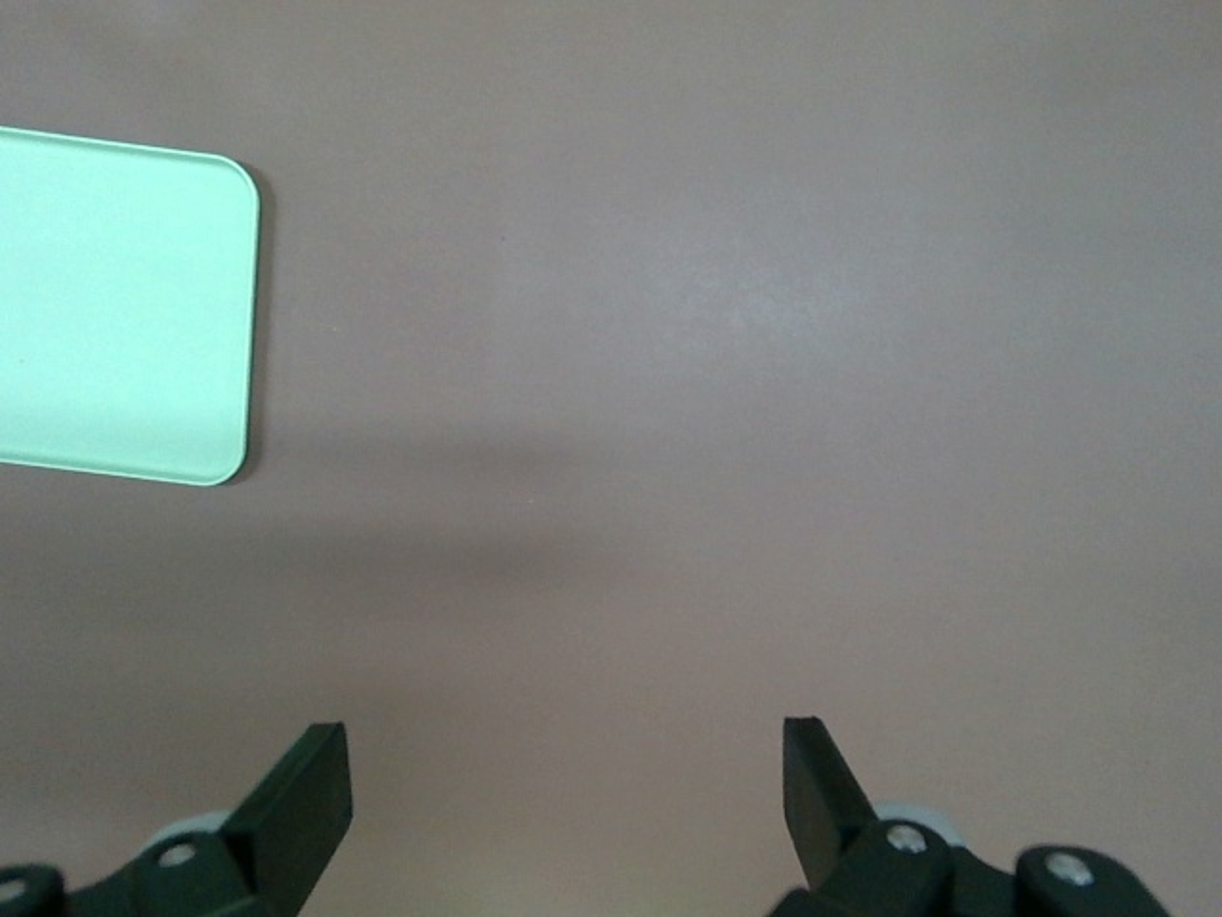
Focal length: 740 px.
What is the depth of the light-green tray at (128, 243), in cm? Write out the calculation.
True span ~ 26.5 cm
Opposite edges: (114, 472), (131, 146)
Apparent span = sqrt((131 - 114)**2 + (472 - 146)**2) = 326 px
Depth = focal length * true span / apparent span = 740 * 26.5 / 326 = 60.2 cm
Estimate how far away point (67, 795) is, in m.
0.66
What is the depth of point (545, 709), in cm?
64.8
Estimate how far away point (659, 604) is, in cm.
63.6
